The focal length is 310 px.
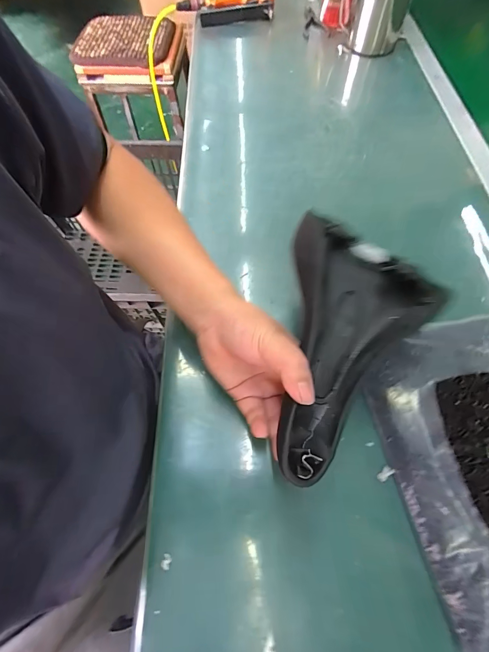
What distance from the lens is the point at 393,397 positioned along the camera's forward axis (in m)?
0.321

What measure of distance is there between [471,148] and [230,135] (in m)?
0.411

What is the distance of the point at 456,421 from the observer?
30.1 cm

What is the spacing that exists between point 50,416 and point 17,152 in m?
0.173

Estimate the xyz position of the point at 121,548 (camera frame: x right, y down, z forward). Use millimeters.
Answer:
(-132, 238, 328)

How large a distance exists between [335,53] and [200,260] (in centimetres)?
71.6

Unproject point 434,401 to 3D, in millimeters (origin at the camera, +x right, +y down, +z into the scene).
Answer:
(193, 77, 312)

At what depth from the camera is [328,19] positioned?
0.709 metres

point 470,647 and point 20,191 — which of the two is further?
point 470,647

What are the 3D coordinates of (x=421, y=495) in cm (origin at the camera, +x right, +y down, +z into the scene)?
(16.5, 15.8, 28.6)

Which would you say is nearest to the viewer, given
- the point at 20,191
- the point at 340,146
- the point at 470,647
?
the point at 20,191

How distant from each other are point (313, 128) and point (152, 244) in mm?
455

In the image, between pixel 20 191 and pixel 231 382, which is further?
pixel 231 382

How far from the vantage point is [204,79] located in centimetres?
66.3

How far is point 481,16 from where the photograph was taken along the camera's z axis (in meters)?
0.903

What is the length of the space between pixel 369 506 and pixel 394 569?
52mm

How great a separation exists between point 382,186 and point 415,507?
0.467 m

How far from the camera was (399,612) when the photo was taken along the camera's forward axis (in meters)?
0.269

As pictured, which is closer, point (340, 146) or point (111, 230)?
point (111, 230)

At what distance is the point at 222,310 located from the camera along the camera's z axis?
0.282 meters

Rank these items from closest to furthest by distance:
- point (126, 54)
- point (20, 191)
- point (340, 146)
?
point (20, 191) < point (340, 146) < point (126, 54)

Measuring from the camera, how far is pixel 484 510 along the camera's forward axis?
265 millimetres

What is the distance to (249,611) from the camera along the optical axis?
27.2 centimetres
